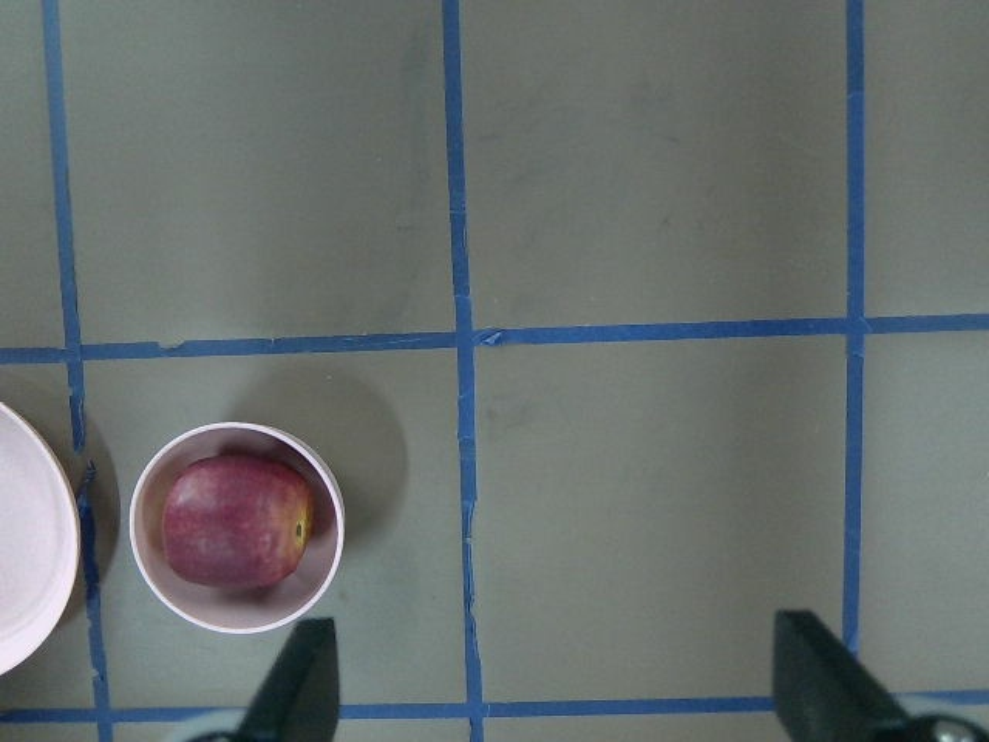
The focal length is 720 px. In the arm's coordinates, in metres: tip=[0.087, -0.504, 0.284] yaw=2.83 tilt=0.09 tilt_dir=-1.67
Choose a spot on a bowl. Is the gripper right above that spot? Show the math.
Bowl: pixel (221, 609)
Going straight down, the gripper lands at: (530, 458)
Error right in the picture ≈ -0.181 m
Error up in the picture ≈ -0.078 m
Picture right, in the arm's axes = (cos(yaw), sin(yaw)) = (cos(2.83), sin(2.83)) = (-0.952, 0.307)
Picture up, in the arm's axes = (-sin(yaw), cos(yaw)) = (-0.307, -0.952)
Move = error right · picture right + error up · picture up = -0.181 · (-0.952, 0.307) + (-0.078) · (-0.307, -0.952) = (0.196, 0.019) m
Target = tip + move = (0.087, -0.504) + (0.196, 0.019) = (0.283, -0.485) m
Length of the move = √(0.196² + 0.019²) = 0.197 m
Lined up (within 0.02 m)? 0.197 ≥ 0.02, so no
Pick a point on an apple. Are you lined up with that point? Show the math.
Apple: pixel (238, 510)
Going straight down, the gripper lands at: (530, 458)
Error right in the picture ≈ -0.158 m
Error up in the picture ≈ -0.015 m
Picture right, in the arm's axes = (cos(yaw), sin(yaw)) = (cos(2.83), sin(2.83)) = (-0.952, 0.307)
Picture up, in the arm's axes = (-sin(yaw), cos(yaw)) = (-0.307, -0.952)
Move = error right · picture right + error up · picture up = -0.158 · (-0.952, 0.307) + (-0.015) · (-0.307, -0.952) = (0.155, -0.034) m
Target = tip + move = (0.087, -0.504) + (0.155, -0.034) = (0.242, -0.538) m
Length of the move = √(0.155² + (-0.034)²) = 0.159 m
Lined up (within 0.02 m)? 0.159 ≥ 0.02, so no
